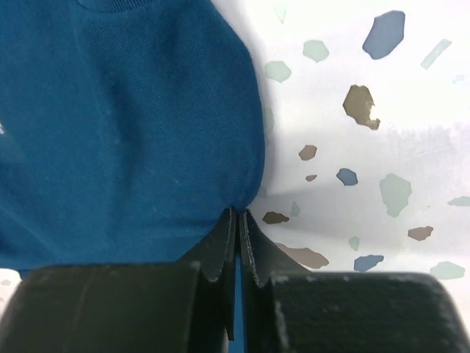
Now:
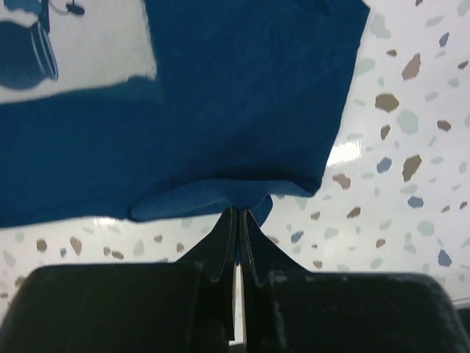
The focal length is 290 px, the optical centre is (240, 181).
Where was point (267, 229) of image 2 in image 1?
[309, 237]
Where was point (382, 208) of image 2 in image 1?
out of view
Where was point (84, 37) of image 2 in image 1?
out of view
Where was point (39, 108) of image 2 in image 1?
out of view
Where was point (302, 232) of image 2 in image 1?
[380, 256]
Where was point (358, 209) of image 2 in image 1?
out of view
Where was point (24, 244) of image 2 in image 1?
out of view
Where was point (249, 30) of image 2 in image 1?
out of view
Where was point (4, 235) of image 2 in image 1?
out of view
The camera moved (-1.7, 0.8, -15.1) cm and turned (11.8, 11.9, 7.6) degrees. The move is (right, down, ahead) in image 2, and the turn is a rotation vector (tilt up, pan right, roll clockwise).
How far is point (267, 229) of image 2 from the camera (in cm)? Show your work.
Same point in image 1: (309, 237)
Lens distortion: small
With the camera's turn undone = (309, 237) rotated by (-11.8, -11.9, -7.6) degrees = (261, 294)
Shift in y = 294 − 229 = 65 px
Pixels from centre = 294 − 181 = 113 px
Depth = (focal length × move down − pixels from centre × move ahead) ÷ shift = (290 × 0.8 − 113 × (-15.1)) ÷ 65 = (232 − (-1706.3)) ÷ 65 = 1938.3 ÷ 65 = 29.8 cm
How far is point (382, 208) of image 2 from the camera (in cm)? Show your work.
Same point in image 1: out of view, so can't triangulate
Depth ≈ 28.4 cm
